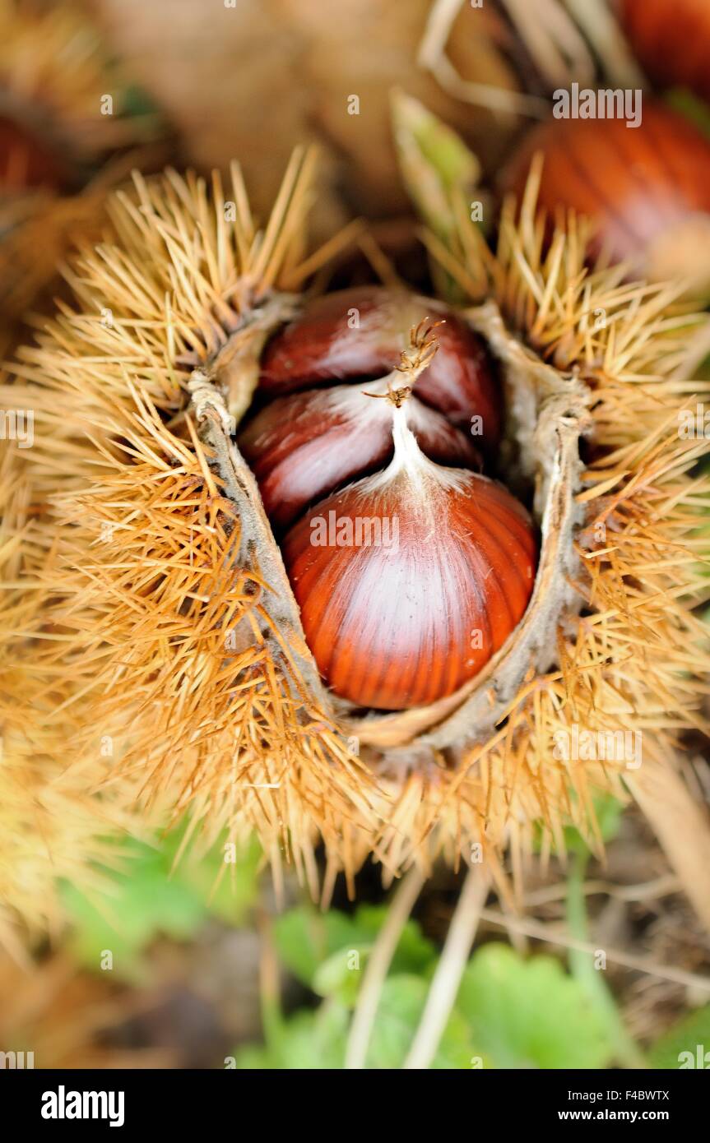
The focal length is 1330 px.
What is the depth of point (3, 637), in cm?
16.3
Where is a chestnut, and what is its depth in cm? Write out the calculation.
Position in the image: (410, 579)
Opposite edges: (343, 697), (469, 474)
Apparent size = √((469 − 343)² + (697 − 474)²) = 256 px
Real size ≈ 2.9 cm
Distance = focal length × real size / apparent size = 1330 × 2.9 / 256 = 15.1 cm
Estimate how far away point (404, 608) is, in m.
0.149
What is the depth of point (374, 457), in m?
0.153
